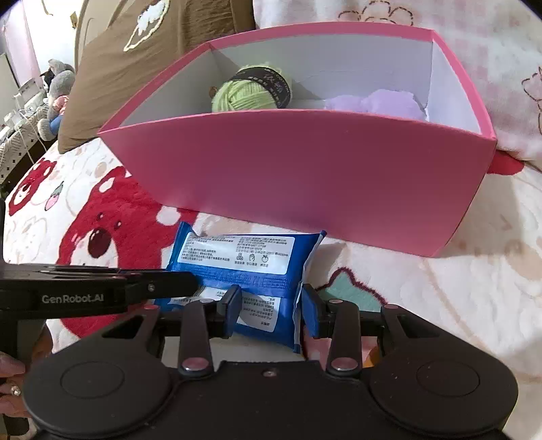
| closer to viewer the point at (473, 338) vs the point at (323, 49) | The point at (473, 338) |
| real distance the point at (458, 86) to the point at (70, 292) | 0.25 m |
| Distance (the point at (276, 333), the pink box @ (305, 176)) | 0.09 m |
